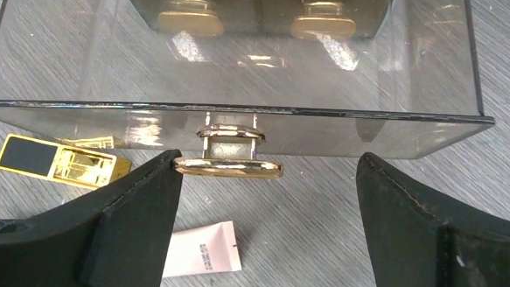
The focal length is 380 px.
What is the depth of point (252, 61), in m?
0.269
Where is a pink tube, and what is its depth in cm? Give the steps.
Position in the image: (203, 247)
Edges: (198, 228), (202, 273)
Size in pixels = sqrt((202 - 198)^2 + (273 - 228)^2) = 45 px
Actual size: about 2.7 cm
Depth = focal length * actual size / size in pixels = 380 * 2.7 / 45 = 22.8 cm
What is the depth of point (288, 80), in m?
0.264
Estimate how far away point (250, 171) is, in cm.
12.6
